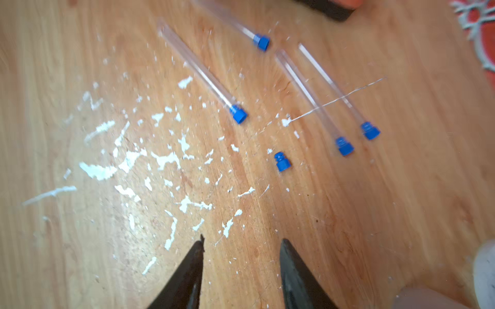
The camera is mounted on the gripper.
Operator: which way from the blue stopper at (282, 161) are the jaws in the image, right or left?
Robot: Left.
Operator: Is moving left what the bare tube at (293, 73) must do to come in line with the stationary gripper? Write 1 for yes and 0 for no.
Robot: 1
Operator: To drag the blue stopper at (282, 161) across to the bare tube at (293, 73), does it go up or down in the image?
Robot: Up.
